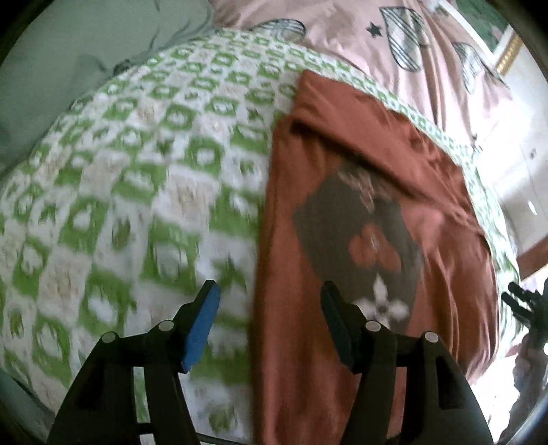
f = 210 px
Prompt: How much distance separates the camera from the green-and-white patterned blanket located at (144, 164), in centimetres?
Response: Roughly 15 centimetres.

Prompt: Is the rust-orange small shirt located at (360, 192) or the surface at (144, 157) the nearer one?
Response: The surface at (144, 157) is nearer the lens.

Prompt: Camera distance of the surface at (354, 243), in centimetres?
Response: Around 17 centimetres.

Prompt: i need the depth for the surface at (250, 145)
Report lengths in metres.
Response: About 0.20 metres from the camera.

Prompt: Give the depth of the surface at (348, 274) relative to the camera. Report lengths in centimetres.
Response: Somewhere near 16 centimetres.

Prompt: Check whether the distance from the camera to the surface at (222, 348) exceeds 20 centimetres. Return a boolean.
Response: false

